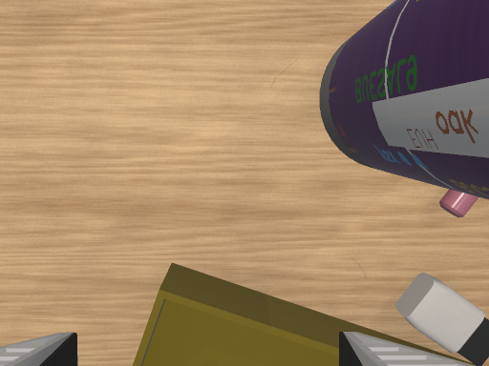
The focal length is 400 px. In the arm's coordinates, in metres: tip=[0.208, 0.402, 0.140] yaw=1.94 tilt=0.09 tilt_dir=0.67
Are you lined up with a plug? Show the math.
Plug: pixel (446, 317)
Going straight down, the gripper lands at: (215, 289)
Error right in the picture ≈ 0.083 m
Error up in the picture ≈ -0.007 m
Picture right, in the arm's axes = (cos(yaw), sin(yaw)) = (cos(1.94), sin(1.94)) = (-0.361, 0.933)
Picture up, in the arm's axes = (-sin(yaw), cos(yaw)) = (-0.933, -0.361)
Move = error right × picture right + error up × picture up = 0.083 × (-0.361, 0.933) + (-0.007) × (-0.933, -0.361) = (-0.023, 0.080) m
New position = tip + move = (0.208, 0.402) + (-0.023, 0.080) = (0.185, 0.482) m
Length of the move = √((-0.023)² + 0.080²) = 0.083 m
Lined up (within 0.02 m)? 0.083 ≥ 0.02, so no
